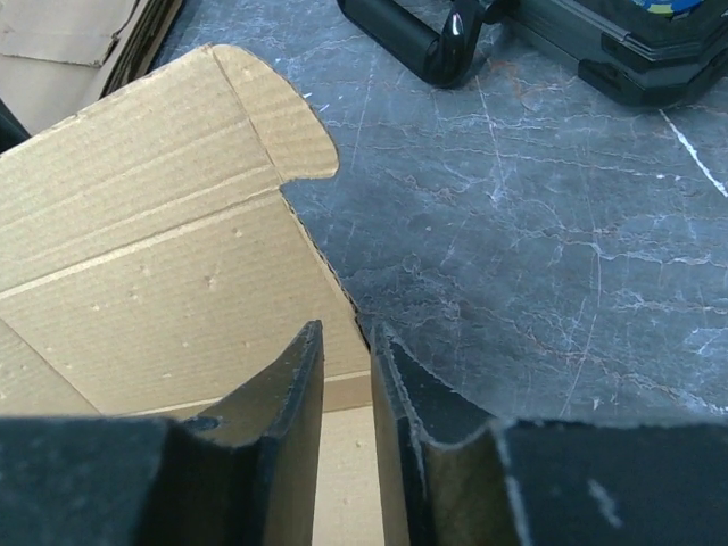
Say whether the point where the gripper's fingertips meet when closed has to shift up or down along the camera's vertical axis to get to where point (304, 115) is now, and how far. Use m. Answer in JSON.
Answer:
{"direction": "up", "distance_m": 0.064}

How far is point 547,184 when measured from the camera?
25.8cm

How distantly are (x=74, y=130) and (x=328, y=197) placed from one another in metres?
0.17

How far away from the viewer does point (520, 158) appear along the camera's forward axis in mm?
268

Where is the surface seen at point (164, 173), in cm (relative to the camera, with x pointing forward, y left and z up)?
(16.4, 6.7, 3.4)

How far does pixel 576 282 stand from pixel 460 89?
13.5 cm

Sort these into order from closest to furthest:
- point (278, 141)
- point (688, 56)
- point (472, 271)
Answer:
point (278, 141) < point (688, 56) < point (472, 271)

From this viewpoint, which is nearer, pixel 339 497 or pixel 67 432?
pixel 67 432

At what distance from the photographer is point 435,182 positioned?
0.28 meters

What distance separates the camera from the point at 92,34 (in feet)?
1.44

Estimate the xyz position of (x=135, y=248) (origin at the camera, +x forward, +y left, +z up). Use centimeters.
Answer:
(18.3, 8.6, 0.9)

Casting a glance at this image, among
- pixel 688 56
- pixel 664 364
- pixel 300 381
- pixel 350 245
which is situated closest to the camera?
pixel 300 381

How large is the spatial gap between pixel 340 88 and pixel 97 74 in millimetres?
242

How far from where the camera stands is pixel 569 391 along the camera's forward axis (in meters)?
0.23

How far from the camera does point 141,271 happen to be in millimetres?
189

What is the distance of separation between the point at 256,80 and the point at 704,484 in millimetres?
143

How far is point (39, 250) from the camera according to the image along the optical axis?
191 millimetres

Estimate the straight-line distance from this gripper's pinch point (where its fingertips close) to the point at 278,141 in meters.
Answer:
0.06

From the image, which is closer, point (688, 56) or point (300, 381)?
point (300, 381)

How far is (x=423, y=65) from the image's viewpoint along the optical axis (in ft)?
0.95

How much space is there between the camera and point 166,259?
185 millimetres

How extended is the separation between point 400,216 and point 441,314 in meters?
0.06

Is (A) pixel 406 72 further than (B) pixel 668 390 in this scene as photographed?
Yes

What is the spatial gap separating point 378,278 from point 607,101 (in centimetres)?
15.2

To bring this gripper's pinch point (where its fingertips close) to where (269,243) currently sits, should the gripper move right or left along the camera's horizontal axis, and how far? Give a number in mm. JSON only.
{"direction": "left", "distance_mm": 29}

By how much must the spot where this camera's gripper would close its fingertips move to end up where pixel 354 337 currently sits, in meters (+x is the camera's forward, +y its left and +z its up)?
(0.045, -0.002, -0.008)

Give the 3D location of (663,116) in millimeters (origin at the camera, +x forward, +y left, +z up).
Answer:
(244, -147, 77)
